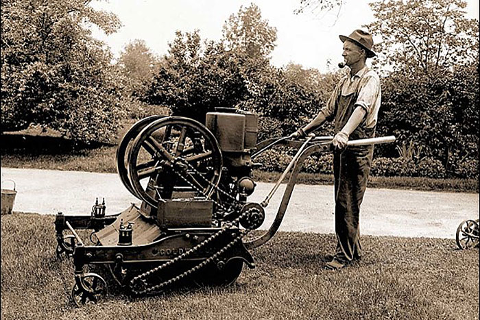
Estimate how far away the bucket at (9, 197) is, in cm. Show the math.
Edges: (9, 179), (8, 214)
True size ≈ 30.5 cm
Size in the image = sqrt((9 - 8)^2 + (214 - 179)^2) = 35 px
Focal length ≈ 650 px
Depth = focal length * true size / size in the image = 650 * 30.5 / 35 = 566.4 cm
